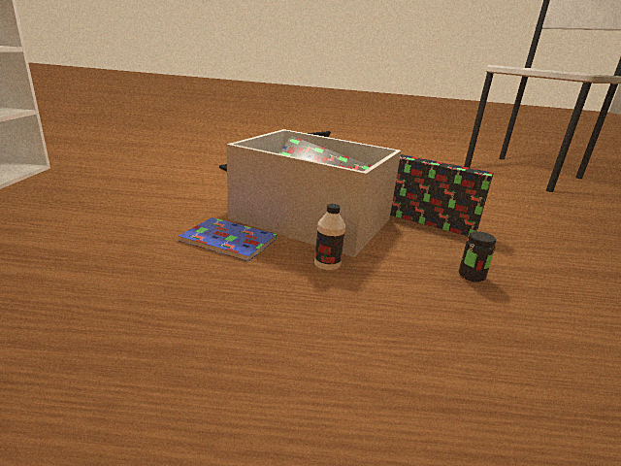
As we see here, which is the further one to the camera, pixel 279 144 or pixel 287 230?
pixel 279 144

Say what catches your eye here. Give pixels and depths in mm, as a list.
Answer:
- bottle [330, 239]: 901 mm
- book [228, 238]: 1013 mm
- box [441, 194]: 1174 mm
- jar [477, 256]: 904 mm

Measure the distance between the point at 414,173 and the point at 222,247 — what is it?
61.5 centimetres

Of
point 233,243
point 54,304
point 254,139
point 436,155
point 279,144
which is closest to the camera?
point 54,304

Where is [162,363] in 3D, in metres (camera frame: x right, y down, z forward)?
(-0.236, 0.208, 0.630)

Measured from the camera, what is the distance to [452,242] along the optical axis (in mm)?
1130

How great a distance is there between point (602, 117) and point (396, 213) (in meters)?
1.232

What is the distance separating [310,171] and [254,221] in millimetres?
241

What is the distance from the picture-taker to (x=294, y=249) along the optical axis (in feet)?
3.344

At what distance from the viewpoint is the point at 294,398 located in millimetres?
587

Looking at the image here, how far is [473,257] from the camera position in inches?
35.80

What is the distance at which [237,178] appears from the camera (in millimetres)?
1089

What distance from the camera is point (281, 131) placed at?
1281 millimetres

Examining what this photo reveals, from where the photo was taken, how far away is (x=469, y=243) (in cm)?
91.7

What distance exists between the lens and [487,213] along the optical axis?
1.369m

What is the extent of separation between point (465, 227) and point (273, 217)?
0.568 metres

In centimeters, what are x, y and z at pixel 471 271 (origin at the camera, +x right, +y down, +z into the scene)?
(37.5, 9.0, 92.3)

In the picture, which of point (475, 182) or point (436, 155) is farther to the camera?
point (436, 155)
